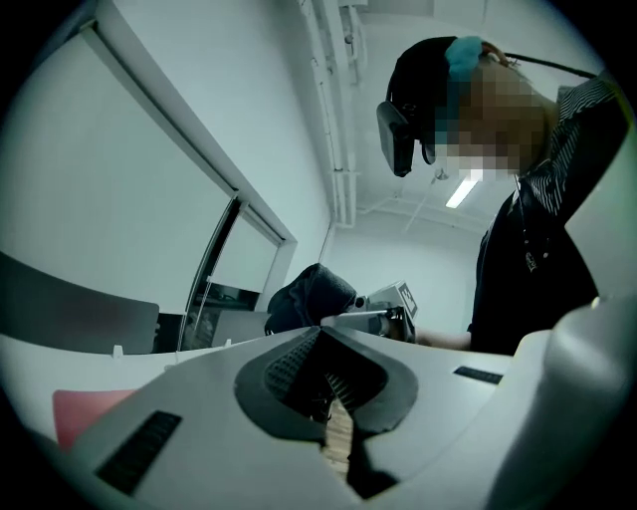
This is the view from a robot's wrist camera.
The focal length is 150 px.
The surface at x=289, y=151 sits 114.3 centimeters from the camera.
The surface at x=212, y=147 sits 57.2 centimeters from the camera.
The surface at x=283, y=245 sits 169.4 centimeters from the camera.
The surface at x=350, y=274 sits 283.4 centimeters from the camera.
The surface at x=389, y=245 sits 291.4 centimeters from the camera.
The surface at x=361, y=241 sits 302.5 centimeters from the camera.
